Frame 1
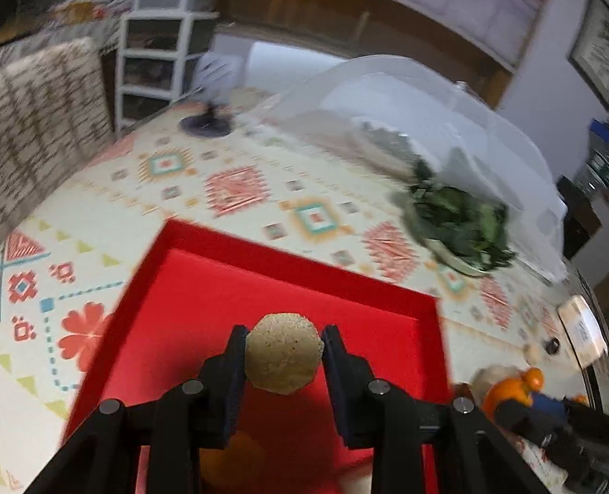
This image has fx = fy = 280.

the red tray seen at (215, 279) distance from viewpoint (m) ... 0.21
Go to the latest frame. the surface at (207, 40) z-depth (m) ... 1.06
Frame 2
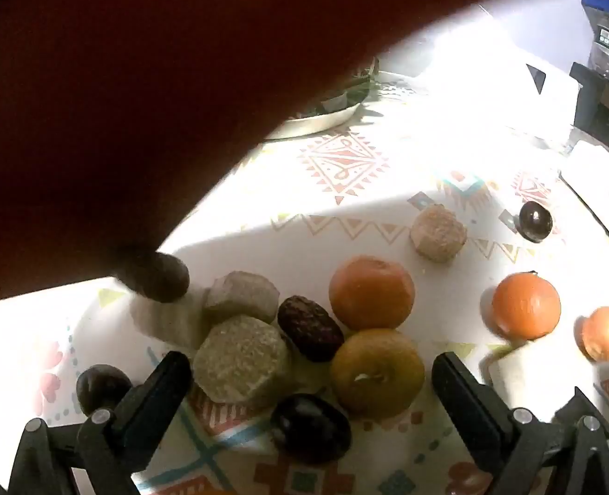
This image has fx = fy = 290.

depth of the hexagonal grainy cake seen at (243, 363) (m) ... 0.09
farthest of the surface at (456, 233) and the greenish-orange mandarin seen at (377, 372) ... surface at (456, 233)
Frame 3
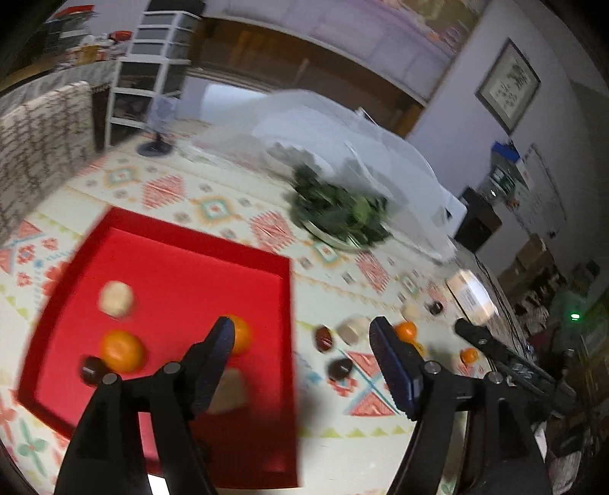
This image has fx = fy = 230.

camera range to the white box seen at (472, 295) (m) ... 0.43
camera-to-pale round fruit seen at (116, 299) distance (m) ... 0.15
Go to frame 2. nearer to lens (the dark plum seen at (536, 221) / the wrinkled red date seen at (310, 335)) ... wrinkled red date
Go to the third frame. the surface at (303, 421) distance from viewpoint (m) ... 0.18
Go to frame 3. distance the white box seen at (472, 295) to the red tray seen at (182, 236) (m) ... 0.57
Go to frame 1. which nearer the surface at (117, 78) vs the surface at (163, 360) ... surface at (163, 360)
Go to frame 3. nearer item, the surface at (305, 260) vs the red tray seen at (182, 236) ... red tray seen at (182, 236)
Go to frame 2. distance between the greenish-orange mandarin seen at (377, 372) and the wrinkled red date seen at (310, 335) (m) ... 0.03
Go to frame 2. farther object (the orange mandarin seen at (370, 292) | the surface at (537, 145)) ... surface at (537, 145)
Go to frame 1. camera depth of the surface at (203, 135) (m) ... 0.35
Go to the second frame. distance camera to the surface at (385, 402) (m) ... 0.08
